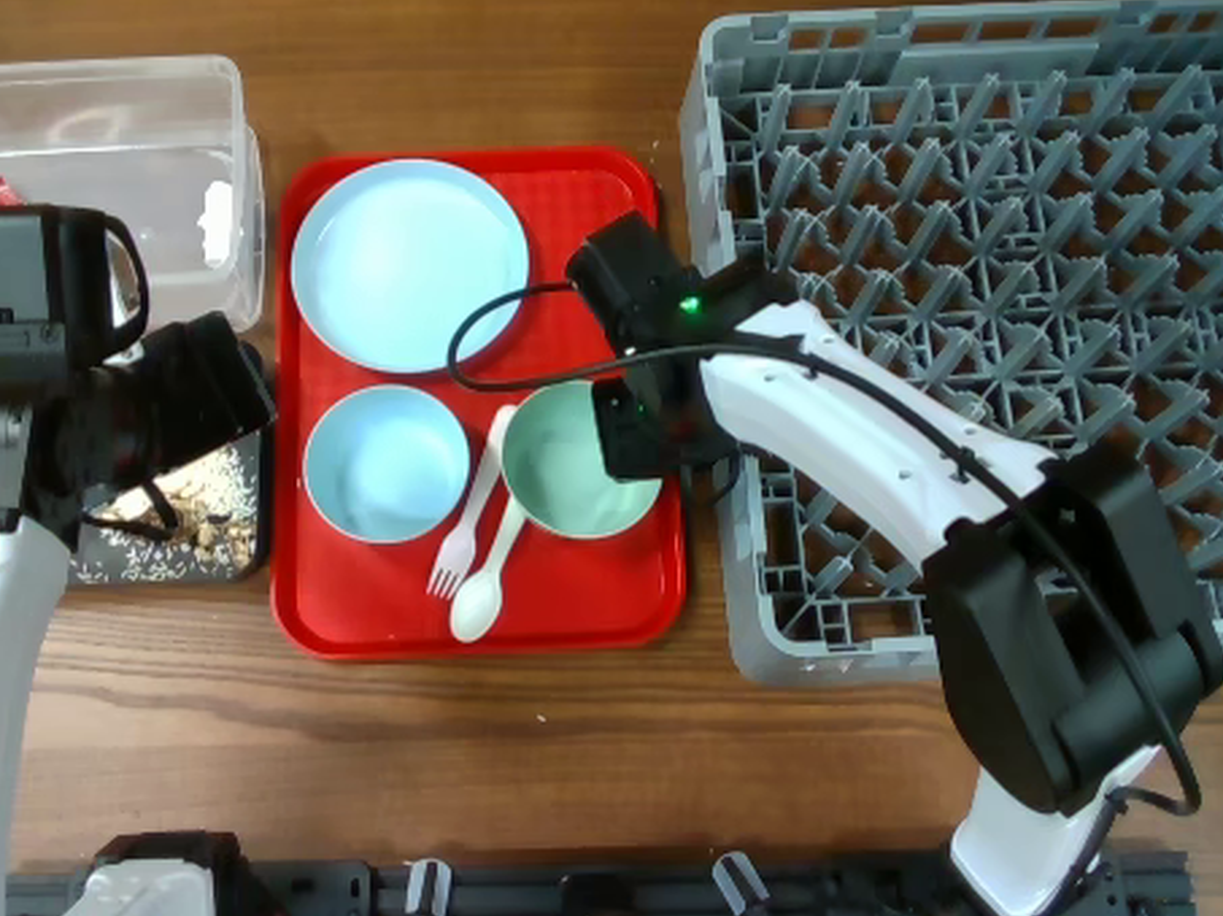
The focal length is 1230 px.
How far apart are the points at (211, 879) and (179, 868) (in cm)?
2.1
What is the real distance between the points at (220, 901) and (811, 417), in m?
0.424
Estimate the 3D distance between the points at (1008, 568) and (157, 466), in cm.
41.8
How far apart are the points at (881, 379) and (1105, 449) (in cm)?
10.5
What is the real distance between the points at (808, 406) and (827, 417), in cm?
1.3
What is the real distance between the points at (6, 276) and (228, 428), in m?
0.152
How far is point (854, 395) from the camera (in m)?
0.545
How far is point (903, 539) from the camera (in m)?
0.521
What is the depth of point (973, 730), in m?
0.511
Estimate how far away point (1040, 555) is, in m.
0.501
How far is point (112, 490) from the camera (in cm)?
64.3
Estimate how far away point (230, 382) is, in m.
0.653
